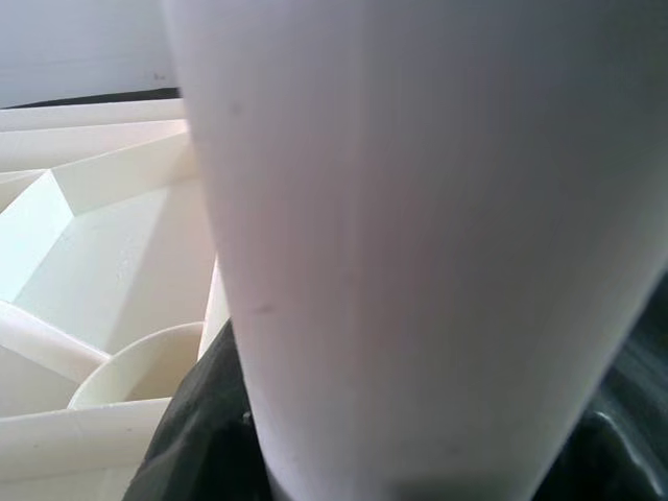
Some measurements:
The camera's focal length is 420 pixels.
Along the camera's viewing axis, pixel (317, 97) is 4 cm out.
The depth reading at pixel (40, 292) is 21 cm.
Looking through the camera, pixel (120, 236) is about 25 cm away.
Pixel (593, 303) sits 5 cm from the camera.
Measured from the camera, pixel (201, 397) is 6 cm away.
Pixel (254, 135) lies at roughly 5 cm from the camera.
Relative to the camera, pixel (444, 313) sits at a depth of 5 cm.
